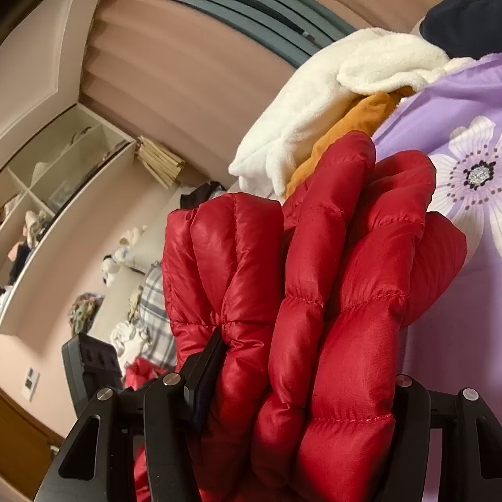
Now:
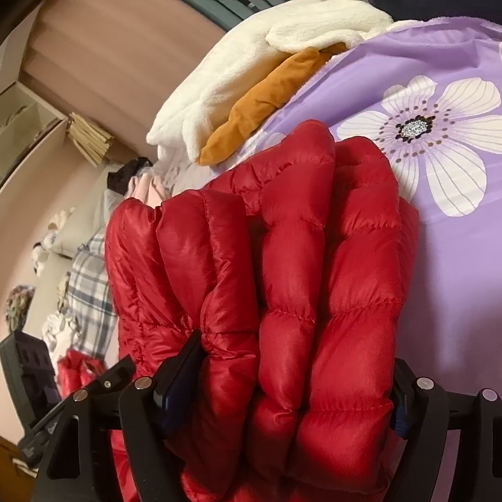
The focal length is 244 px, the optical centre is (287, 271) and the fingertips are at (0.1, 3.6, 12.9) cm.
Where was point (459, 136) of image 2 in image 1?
out of view
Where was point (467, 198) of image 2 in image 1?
out of view
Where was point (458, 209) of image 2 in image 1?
out of view
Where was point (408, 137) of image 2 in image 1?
[474, 184]
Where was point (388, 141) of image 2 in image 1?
[458, 187]
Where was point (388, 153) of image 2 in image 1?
[458, 200]
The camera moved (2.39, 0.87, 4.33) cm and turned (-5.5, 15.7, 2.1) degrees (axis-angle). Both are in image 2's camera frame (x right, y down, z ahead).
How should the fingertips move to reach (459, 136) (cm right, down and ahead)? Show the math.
In image 1: out of view, so can't triangulate
Estimated depth ~ 15.2 cm
Right of the camera ~ 15.3 cm
Down from the camera ~ -12.1 cm
Offset = (right, down, depth) - fingertips = (15.3, -12.1, 15.2) - (0.1, 3.6, 12.9) = (15.2, -15.7, 2.3) cm
Is that point where the fingertips would close? no
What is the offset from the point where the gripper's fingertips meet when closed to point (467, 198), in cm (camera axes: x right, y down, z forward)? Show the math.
In image 1: out of view, so can't triangulate
Estimated depth ~ 13.1 cm
Right of the camera ~ 12.6 cm
Down from the camera ~ -5.1 cm
Offset = (right, down, depth) - fingertips = (12.6, -5.1, 13.1) - (0.1, 3.6, 12.9) = (12.5, -8.7, 0.2) cm
Is that point where the fingertips would close? no
